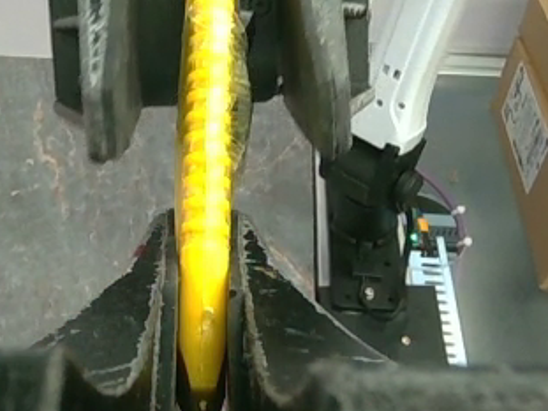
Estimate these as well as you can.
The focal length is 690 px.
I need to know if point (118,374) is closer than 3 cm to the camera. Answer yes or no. No.
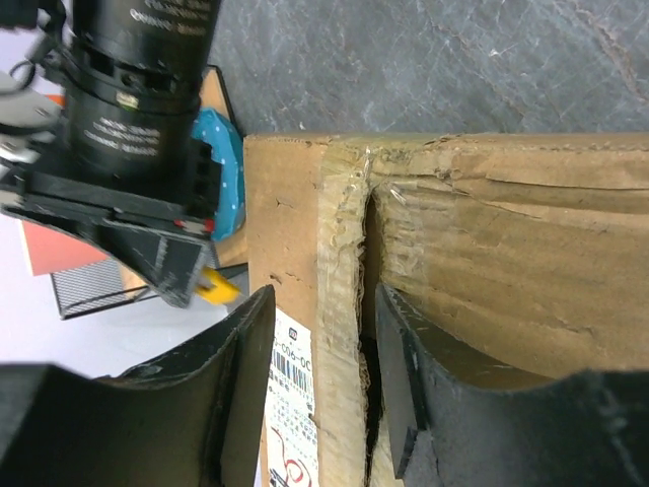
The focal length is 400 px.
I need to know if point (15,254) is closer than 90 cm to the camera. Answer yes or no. Yes.
